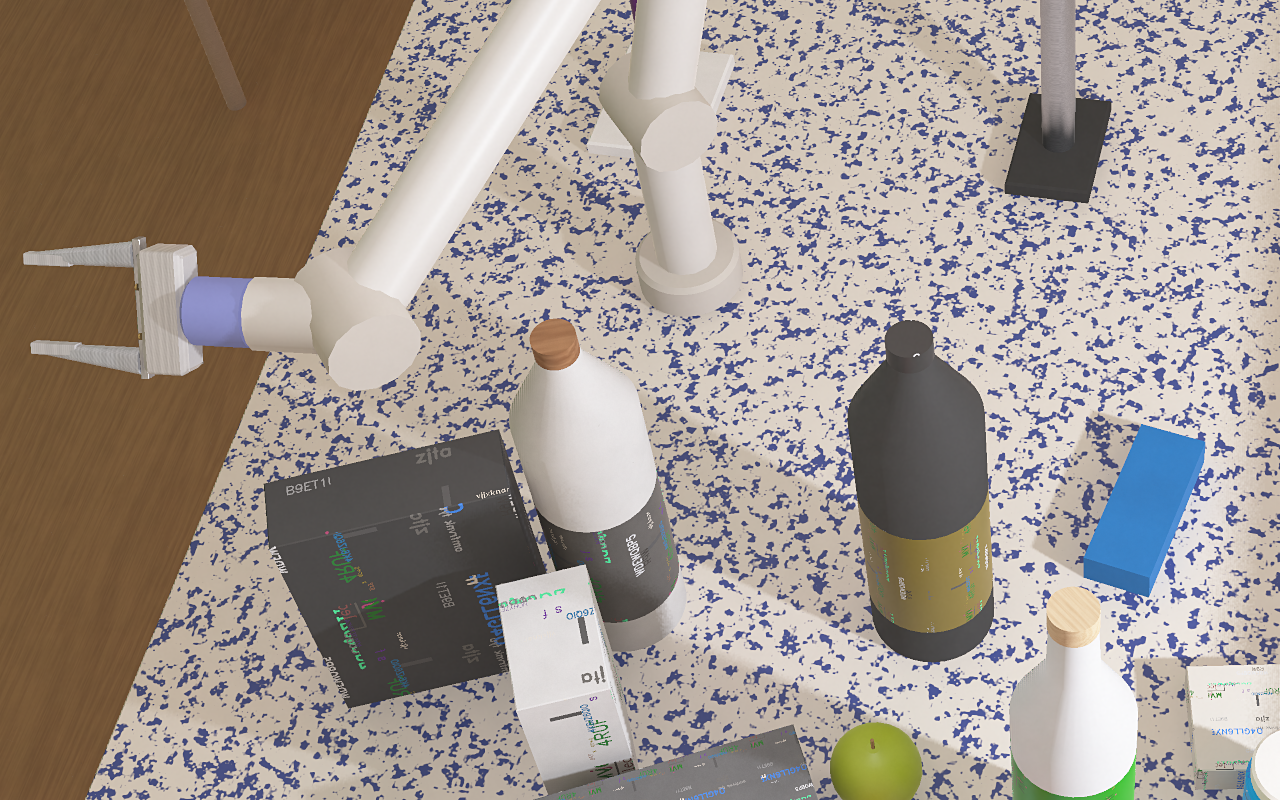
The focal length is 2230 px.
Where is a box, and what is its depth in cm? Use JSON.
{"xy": [565, 679], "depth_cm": 144.8}
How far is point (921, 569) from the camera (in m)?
1.50
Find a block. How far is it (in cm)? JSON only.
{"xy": [1144, 510], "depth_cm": 161.2}
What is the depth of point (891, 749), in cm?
149.1
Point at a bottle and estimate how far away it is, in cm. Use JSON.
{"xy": [1073, 713], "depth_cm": 130.0}
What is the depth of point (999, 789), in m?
1.52
